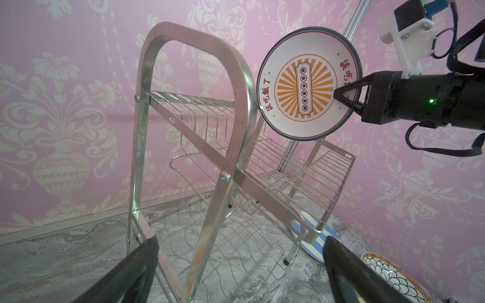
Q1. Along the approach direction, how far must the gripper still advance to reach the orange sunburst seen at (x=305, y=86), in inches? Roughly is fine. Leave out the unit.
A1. 12

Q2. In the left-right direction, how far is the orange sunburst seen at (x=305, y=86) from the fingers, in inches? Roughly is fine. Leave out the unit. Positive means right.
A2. 5

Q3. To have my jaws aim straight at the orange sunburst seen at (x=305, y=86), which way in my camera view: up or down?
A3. up

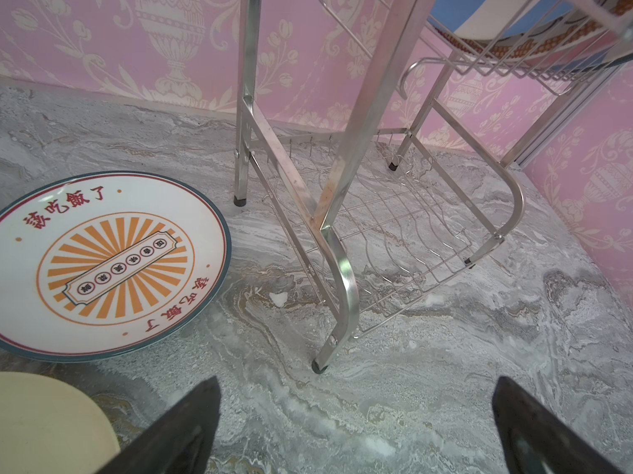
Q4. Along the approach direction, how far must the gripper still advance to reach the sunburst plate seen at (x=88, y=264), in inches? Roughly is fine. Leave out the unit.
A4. 7

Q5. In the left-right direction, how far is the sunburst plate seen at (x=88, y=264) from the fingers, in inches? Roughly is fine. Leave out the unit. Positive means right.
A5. -10

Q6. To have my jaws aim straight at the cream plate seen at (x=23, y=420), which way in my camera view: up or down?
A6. down

